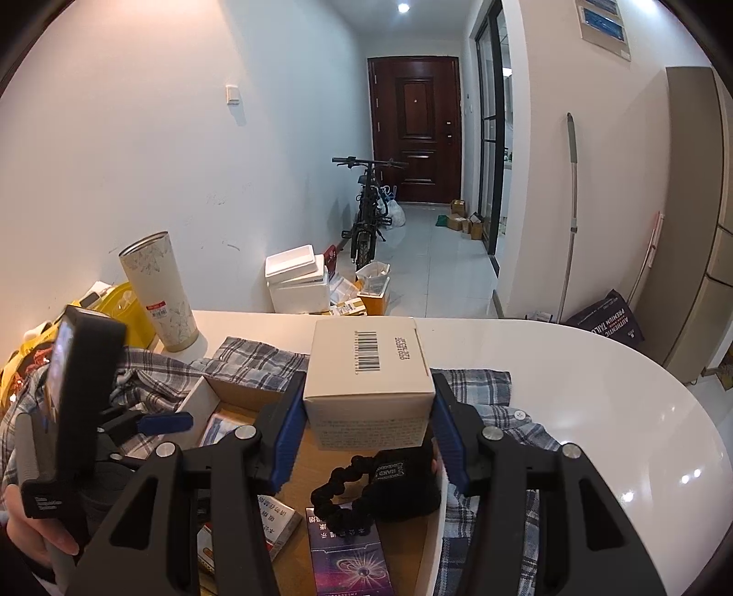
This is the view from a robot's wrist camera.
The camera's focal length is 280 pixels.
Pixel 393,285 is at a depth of 1.95 metres.
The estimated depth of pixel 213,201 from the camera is 0.92 metres.
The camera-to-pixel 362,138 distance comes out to 2.88 metres.
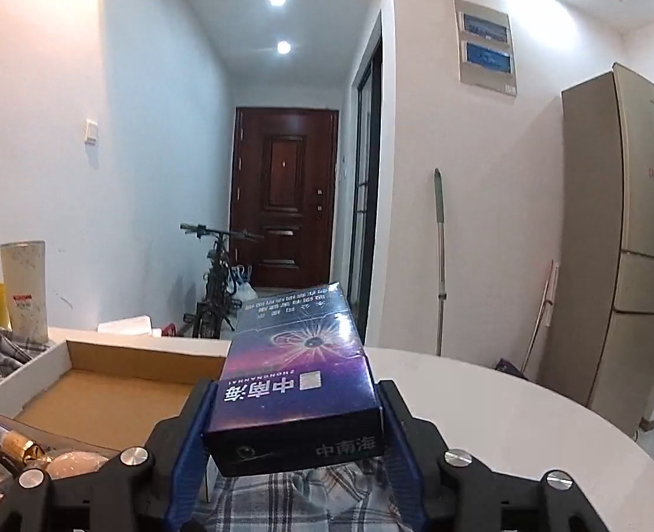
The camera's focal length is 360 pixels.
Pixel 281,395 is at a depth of 0.10 metres.
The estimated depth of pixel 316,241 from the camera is 4.22 metres.
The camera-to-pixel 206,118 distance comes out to 2.83 metres.
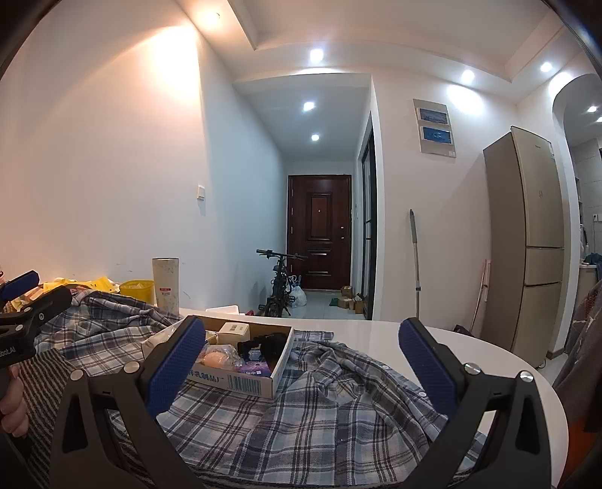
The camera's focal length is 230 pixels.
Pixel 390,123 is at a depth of 1.47 metres.
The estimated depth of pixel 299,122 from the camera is 2.63 metres.
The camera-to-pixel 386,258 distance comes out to 1.51 metres.
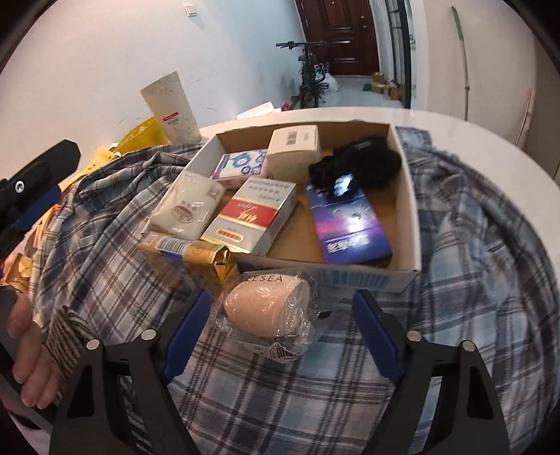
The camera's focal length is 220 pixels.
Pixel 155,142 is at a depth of 0.38 metres.
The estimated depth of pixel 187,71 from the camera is 0.79 metres.
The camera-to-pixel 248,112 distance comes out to 1.23 metres.
